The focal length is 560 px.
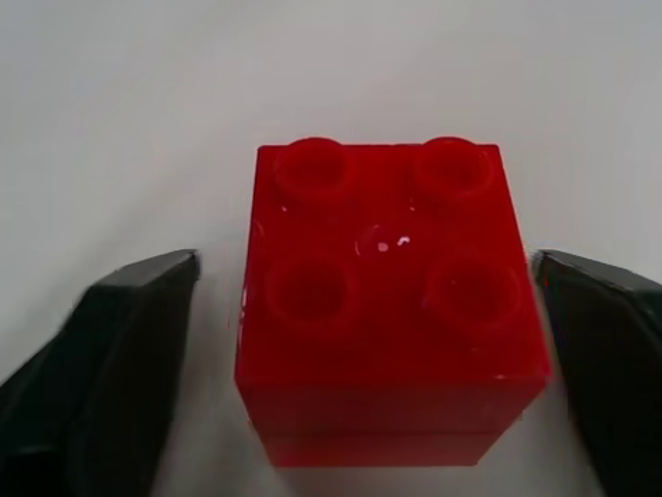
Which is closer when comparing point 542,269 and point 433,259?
point 433,259

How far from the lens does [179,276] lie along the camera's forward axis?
0.087 metres

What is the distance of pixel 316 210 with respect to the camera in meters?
0.074

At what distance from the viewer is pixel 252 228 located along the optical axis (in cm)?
7.2

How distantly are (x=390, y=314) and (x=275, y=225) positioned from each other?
0.019 meters

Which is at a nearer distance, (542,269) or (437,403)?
(437,403)

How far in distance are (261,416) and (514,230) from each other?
0.132 ft

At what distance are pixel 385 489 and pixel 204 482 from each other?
0.092ft

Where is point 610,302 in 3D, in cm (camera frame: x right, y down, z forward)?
(3.8, 0.7, 7.6)

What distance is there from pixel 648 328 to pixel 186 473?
0.069 metres

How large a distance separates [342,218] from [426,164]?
15mm

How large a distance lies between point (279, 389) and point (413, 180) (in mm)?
33

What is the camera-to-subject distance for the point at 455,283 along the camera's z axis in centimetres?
6.7

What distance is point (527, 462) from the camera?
0.089 m

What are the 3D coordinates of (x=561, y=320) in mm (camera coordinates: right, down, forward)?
(36, 11, 88)

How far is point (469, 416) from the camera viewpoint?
0.074 m

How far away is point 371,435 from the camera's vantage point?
78mm

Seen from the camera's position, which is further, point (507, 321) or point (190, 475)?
point (190, 475)

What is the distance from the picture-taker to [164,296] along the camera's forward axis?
0.082 meters

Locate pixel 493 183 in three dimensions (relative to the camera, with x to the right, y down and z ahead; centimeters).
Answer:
(2.3, -0.9, 7.7)

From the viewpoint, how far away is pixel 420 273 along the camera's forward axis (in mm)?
68
